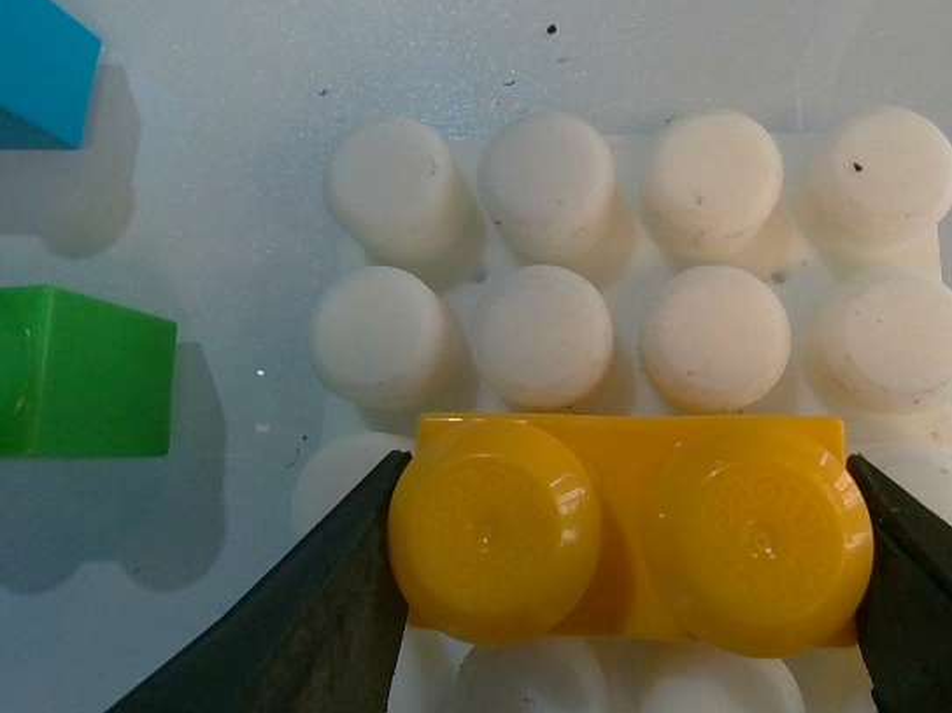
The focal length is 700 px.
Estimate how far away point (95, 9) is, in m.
0.176
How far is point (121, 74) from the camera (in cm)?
17.1
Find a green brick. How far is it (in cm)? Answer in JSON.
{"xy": [81, 372], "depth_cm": 12.9}
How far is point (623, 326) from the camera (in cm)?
13.1
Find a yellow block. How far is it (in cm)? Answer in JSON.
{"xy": [632, 550], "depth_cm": 8.9}
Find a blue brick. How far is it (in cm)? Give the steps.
Position in the image: (41, 67)
Edge pixels: (50, 0), (50, 148)
Span in pixels = 148 − 0 = 148 px
Actual span ≈ 3.3 cm
Distance from the camera = focal length × actual span ÷ span in pixels = 700 × 3.3 ÷ 148 = 15.6 cm
